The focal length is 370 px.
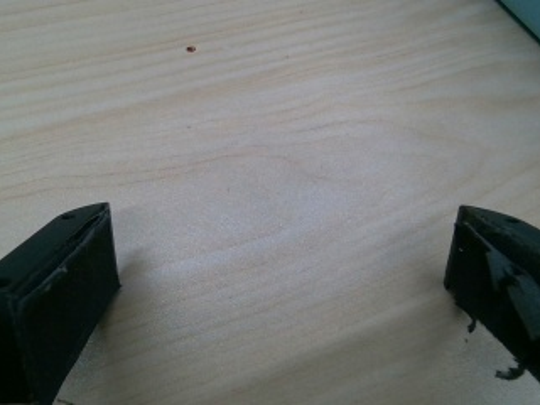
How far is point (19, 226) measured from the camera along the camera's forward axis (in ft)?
0.338

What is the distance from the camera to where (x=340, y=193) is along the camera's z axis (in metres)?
0.115

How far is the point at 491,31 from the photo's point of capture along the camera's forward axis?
153mm

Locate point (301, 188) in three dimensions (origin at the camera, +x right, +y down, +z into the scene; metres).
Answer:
(0.010, -0.004, 0.115)

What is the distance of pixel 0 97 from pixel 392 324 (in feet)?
0.494

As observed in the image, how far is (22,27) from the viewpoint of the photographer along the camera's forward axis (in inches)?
5.65

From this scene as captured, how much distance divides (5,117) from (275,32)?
0.105m

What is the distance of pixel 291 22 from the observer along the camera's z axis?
0.151 m

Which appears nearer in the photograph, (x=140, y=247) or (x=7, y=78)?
(x=140, y=247)

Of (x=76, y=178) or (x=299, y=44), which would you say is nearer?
(x=76, y=178)

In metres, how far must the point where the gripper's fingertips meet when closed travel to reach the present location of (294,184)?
0.014

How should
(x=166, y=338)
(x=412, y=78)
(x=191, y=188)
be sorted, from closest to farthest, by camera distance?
(x=166, y=338), (x=191, y=188), (x=412, y=78)

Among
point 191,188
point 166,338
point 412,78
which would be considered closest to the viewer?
point 166,338

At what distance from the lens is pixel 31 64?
0.441ft

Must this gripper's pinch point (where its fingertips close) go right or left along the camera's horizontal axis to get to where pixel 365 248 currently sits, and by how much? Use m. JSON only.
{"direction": "right", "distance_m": 0.025}

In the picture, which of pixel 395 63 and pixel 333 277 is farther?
pixel 395 63

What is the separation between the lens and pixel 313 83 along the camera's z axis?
0.136 metres

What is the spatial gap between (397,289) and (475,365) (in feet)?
0.082

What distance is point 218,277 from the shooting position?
10.1 cm

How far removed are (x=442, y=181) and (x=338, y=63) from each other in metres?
0.059

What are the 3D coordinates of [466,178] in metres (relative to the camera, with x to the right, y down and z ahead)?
(0.062, -0.008, 0.120)

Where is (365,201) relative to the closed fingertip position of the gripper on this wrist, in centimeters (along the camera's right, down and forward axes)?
(2.6, -0.8, 0.0)

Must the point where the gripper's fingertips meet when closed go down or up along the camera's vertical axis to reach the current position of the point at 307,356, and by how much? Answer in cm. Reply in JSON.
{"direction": "down", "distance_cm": 3.1}

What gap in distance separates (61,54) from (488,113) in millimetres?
160

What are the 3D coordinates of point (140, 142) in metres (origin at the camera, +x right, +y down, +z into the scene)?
(-0.043, -0.020, 0.120)

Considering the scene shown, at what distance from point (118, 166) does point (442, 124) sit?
11.0cm

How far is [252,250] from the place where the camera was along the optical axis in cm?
10.5
